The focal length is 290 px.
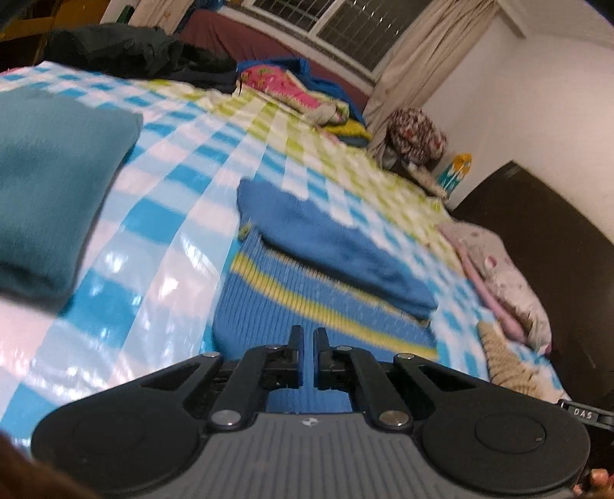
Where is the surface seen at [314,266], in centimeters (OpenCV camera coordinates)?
(0.5, 0.0, 35.1)

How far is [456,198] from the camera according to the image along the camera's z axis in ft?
5.955

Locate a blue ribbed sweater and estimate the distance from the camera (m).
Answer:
[307,292], 0.314 m

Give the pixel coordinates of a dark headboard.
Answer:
(557,238)

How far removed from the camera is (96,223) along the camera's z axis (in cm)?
20.7

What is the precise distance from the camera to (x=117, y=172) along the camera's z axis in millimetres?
268

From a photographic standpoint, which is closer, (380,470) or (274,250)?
(380,470)

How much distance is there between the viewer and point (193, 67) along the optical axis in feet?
2.260

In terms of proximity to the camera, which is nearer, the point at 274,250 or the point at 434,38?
the point at 274,250

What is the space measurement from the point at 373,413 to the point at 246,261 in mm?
229

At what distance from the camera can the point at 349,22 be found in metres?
1.720

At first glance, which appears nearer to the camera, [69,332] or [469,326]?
[69,332]

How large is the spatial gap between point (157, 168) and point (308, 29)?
7.644 feet

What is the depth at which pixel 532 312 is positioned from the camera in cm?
73.9

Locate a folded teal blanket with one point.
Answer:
(50,184)

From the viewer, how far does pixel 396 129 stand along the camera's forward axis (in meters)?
1.907

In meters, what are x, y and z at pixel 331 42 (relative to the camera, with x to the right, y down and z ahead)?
(0.181, -1.854, 1.838)

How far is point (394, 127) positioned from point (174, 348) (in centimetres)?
218.3

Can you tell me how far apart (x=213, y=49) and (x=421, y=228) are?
1.927m

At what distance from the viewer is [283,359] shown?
107 mm
